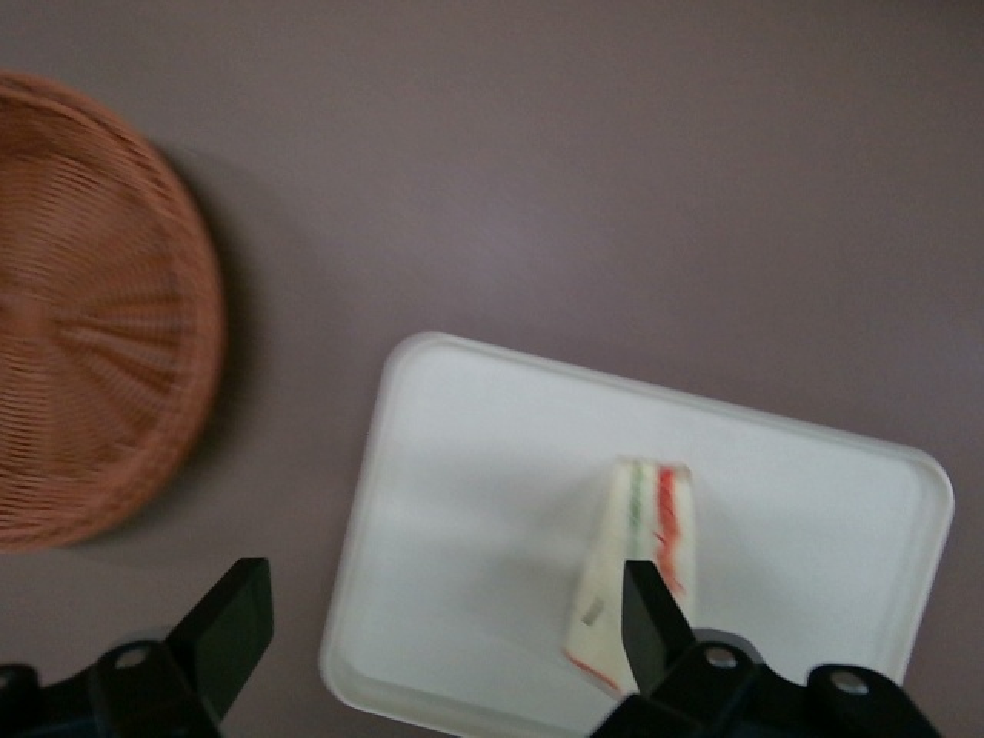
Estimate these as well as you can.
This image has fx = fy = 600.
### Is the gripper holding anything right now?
No, its jaws are open and it doesn't appear to be holding anything.

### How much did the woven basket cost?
Can't tell from the photo.

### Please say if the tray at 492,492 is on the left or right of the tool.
right

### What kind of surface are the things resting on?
They are on a plain, smooth, greyish-brown surface.

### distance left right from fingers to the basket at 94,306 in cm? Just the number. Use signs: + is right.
-25.9

